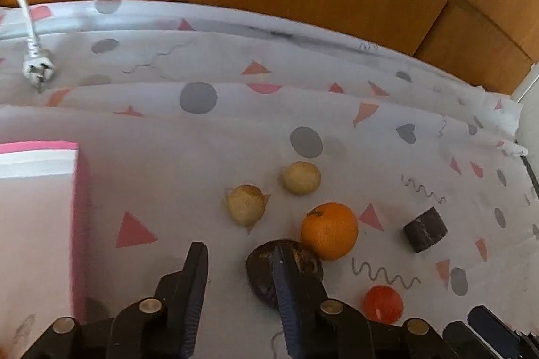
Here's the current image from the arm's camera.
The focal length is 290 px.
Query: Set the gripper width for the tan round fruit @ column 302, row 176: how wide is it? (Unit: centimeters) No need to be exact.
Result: 3 cm
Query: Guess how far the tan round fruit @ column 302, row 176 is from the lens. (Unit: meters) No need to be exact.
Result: 0.20 m
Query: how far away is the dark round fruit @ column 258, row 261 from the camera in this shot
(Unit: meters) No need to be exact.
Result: 0.16 m
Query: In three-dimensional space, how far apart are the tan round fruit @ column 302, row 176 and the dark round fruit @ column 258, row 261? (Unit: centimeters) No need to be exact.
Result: 7 cm
